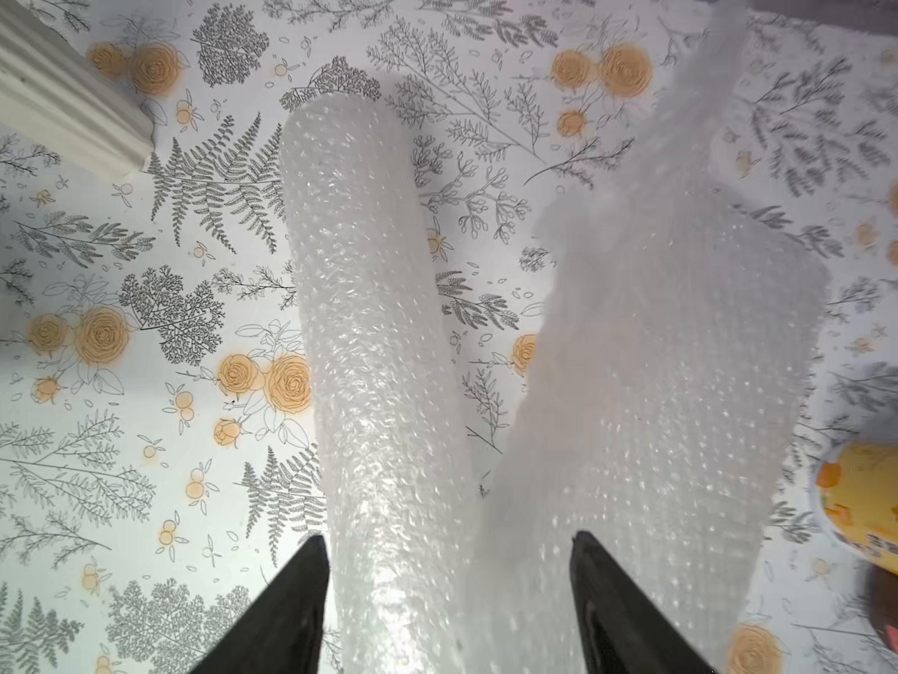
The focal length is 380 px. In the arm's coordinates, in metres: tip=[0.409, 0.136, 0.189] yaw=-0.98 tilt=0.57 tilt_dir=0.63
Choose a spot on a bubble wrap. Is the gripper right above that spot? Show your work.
Bubble wrap: at (386, 394)
Spot straight below the gripper: (452, 464)
Gap right in the picture ≈ -0.035 m
Gap up in the picture ≈ 0.034 m
Picture right, in the arm's axes = (cos(yaw), sin(yaw)) = (cos(-0.98), sin(-0.98)) = (0.557, -0.830)
Picture up, in the arm's axes = (-sin(yaw), cos(yaw)) = (0.830, 0.557)
Move = gap right · picture right + gap up · picture up = -0.035 · (0.557, -0.830) + 0.034 · (0.830, 0.557) = (0.009, 0.048) m
Target = tip + move = (0.409, 0.136) + (0.009, 0.048) = (0.418, 0.184) m
Length of the move = √(0.009² + 0.048²) = 0.049 m
Lined up (within 0.02 m)? 0.049 ≥ 0.02, so no
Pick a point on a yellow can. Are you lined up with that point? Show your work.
Yellow can: at (873, 478)
Spot straight below the gripper: (452, 464)
Gap right in the picture ≈ 0.254 m
Gap up in the picture ≈ -0.011 m
Picture right, in the arm's axes = (cos(yaw), sin(yaw)) = (cos(-0.98), sin(-0.98)) = (0.557, -0.830)
Picture up, in the arm's axes = (-sin(yaw), cos(yaw)) = (0.830, 0.557)
Move = gap right · picture right + gap up · picture up = 0.254 · (0.557, -0.830) + (-0.011) · (0.830, 0.557) = (0.132, -0.217) m
Target = tip + move = (0.409, 0.136) + (0.132, -0.217) = (0.541, -0.081) m
Length of the move = √(0.132² + (-0.217)²) = 0.254 m
Lined up (within 0.02 m)? 0.254 ≥ 0.02, so no
